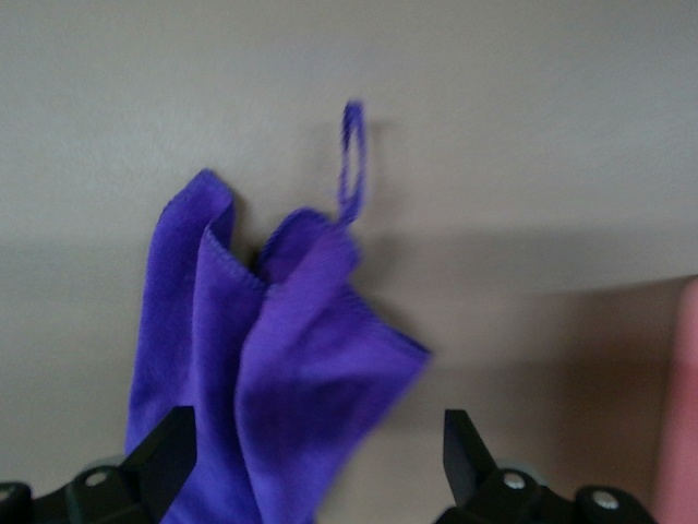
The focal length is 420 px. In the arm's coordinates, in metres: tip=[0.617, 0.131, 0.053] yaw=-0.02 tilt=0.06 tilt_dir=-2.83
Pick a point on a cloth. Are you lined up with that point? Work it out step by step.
Cloth: pixel (287, 366)
Spot straight below the gripper: (332, 382)
Error right in the image ≈ -0.019 m
Error up in the image ≈ 0.011 m
Image right, in the arm's axes = (cos(yaw), sin(yaw)) = (cos(-0.02), sin(-0.02)) = (1.000, -0.020)
Image up, in the arm's axes = (-sin(yaw), cos(yaw)) = (0.020, 1.000)
Move = error right × image right + error up × image up = -0.019 × (1.000, -0.020) + 0.011 × (0.020, 1.000) = (-0.019, 0.011) m
Goal = tip + move = (0.617, 0.131) + (-0.019, 0.011) = (0.598, 0.142) m
Distance to move = √((-0.019)² + 0.011²) = 0.022 m
Lined up (within 0.02 m)? 0.022 ≥ 0.02, so no
